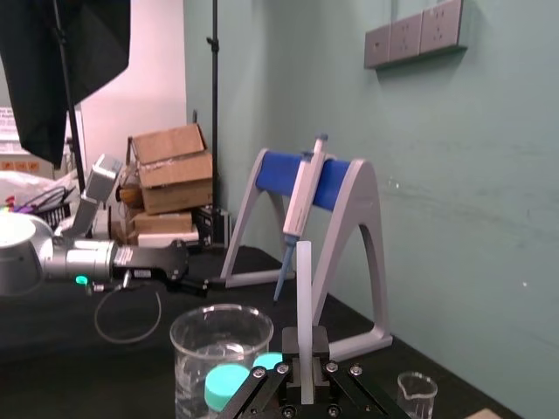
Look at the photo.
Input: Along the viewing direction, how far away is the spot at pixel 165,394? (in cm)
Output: Around 39.4 cm.
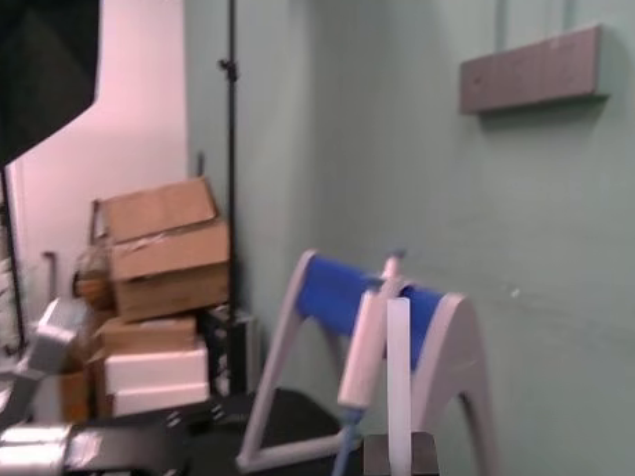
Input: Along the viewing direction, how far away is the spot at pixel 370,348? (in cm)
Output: Around 47.9 cm.
